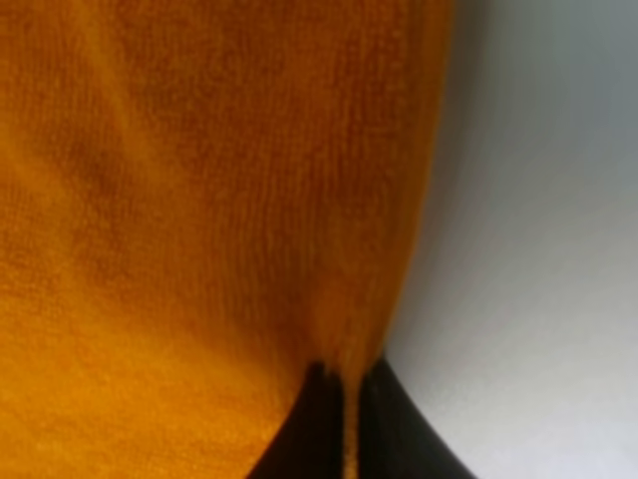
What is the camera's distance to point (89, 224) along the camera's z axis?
0.111m

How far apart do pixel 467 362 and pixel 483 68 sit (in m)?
0.049

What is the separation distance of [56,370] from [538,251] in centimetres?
9.7

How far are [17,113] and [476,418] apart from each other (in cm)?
9.6

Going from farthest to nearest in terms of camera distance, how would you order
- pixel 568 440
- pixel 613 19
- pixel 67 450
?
pixel 67 450 > pixel 568 440 > pixel 613 19

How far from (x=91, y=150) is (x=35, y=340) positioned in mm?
44

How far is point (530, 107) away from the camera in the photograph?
9.1 cm

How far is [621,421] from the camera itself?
0.338 feet

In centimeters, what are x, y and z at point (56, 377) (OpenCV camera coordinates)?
(-5.4, 2.9, 12.7)

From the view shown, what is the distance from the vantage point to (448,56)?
0.092 metres

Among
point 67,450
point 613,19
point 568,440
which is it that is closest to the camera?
point 613,19

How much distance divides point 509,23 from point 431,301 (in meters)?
0.046

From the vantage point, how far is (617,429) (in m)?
0.104

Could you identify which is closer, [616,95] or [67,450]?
[616,95]

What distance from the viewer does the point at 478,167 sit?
0.096 m

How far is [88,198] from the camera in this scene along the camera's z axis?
0.357ft

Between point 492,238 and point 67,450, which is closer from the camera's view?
point 492,238

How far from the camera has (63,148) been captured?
0.106 metres

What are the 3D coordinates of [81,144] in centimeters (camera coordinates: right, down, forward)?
(-4.1, -1.6, 10.6)

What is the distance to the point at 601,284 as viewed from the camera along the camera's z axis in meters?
0.097

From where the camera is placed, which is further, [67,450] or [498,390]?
[67,450]

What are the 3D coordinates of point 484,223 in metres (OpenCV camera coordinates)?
(0.027, -0.002, 0.098)
